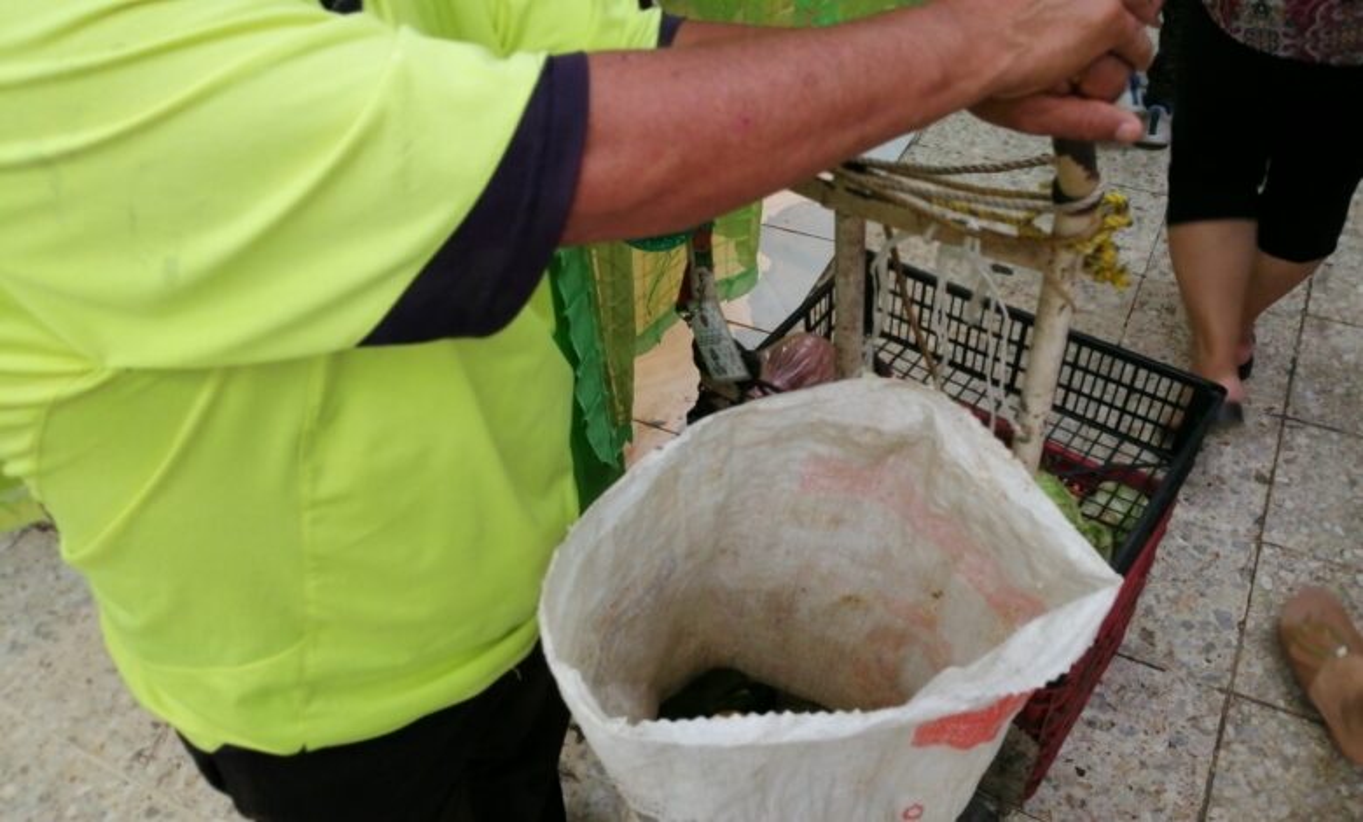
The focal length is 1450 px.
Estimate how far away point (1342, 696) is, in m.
2.093
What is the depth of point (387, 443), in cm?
129.4
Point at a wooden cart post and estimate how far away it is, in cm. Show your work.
Pixel: (1056, 298)
Edge pixels: (1028, 469), (1084, 144)
Size in pixels = √((1084 − 1028)² + (469 − 144)²) = 330 px
Physical size ≈ 31.8 cm
Depth = focal length × physical size ÷ size in pixels = 1450 × 31.8 ÷ 330 = 139.7 cm
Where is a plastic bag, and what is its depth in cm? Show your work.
Pixel: (799, 362)
Edge pixels: (762, 371), (836, 354)
Size in pixels = √((836 − 762)² + (371 − 354)²) = 76 px
Physical size ≈ 10.0 cm
Depth = focal length × physical size ÷ size in pixels = 1450 × 10.0 ÷ 76 = 190.8 cm
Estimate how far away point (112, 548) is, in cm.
131.2
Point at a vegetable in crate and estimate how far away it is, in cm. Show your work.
Pixel: (1077, 515)
Edge pixels: (1038, 473), (1110, 562)
Size in pixels = √((1110 − 1038)² + (562 − 473)²) = 114 px
Physical size ≈ 14.0 cm
Depth = focal length × physical size ÷ size in pixels = 1450 × 14.0 ÷ 114 = 178.1 cm
